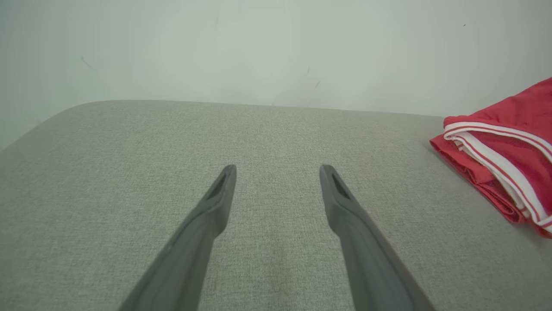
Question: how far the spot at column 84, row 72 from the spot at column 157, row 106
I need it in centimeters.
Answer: ~30.1cm

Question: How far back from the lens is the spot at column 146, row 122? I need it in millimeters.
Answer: ~316mm

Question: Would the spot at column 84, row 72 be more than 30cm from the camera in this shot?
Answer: yes

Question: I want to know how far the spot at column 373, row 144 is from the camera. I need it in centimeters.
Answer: ~31.1cm

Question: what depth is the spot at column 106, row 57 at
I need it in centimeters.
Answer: ~47.9cm

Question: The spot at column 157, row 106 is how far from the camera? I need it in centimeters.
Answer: ~36.7cm

